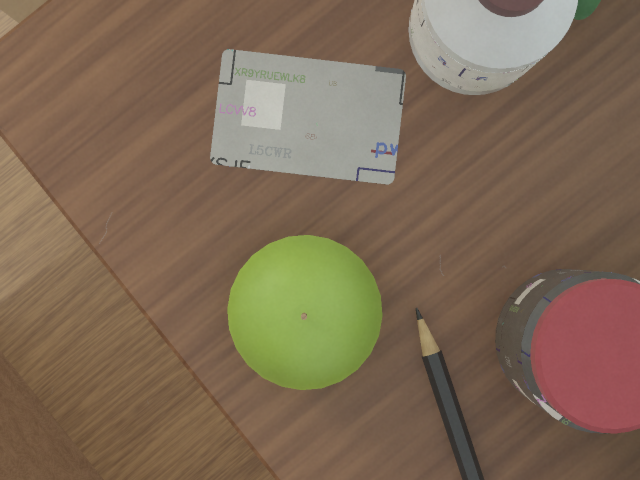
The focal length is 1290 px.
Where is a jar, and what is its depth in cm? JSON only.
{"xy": [575, 347], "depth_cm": 49.7}
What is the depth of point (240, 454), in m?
1.47
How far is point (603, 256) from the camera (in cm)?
60.0
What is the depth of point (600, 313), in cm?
49.7
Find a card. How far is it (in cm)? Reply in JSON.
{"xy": [308, 116], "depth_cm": 59.9}
